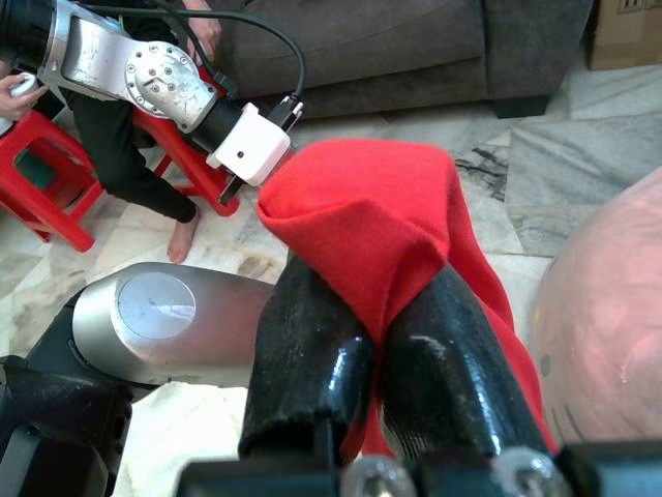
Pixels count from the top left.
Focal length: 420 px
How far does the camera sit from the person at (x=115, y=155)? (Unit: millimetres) About 1046 mm
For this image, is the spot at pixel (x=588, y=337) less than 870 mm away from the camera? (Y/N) Y
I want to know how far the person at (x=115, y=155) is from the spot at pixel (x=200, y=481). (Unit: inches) About 45.4 in
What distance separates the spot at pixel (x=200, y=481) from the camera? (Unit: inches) About 2.1 in
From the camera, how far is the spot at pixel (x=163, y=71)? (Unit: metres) About 0.312 m
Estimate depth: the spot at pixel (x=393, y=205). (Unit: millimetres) About 62 mm
